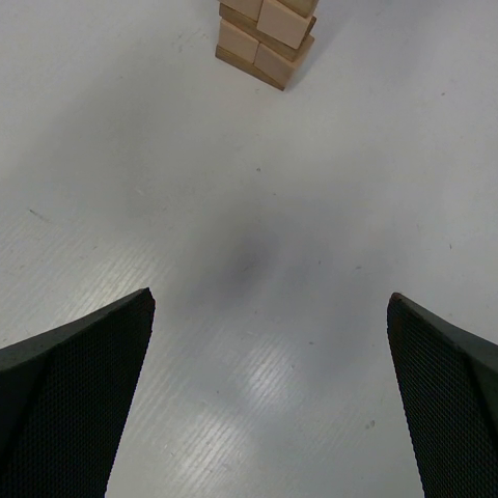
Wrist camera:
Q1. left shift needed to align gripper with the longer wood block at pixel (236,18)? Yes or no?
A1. Yes.

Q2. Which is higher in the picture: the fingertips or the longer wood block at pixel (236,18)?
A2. The longer wood block at pixel (236,18).

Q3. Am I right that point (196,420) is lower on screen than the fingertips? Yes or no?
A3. Yes.

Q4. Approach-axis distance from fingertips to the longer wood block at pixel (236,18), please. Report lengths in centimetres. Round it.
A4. 21 cm.

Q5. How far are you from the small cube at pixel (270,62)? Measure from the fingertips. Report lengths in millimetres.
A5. 211 mm.

